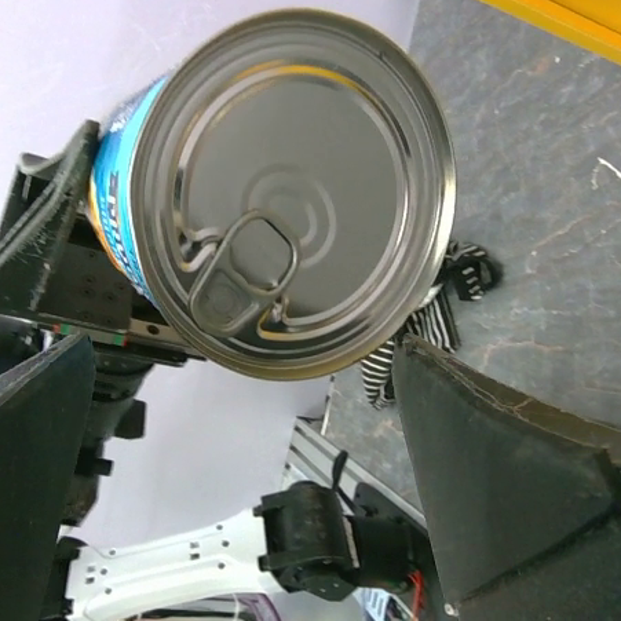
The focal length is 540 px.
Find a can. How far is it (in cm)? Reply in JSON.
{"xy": [273, 190], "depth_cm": 12.3}
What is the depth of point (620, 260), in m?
0.380
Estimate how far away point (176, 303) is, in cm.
11.7
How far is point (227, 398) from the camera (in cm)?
79.2
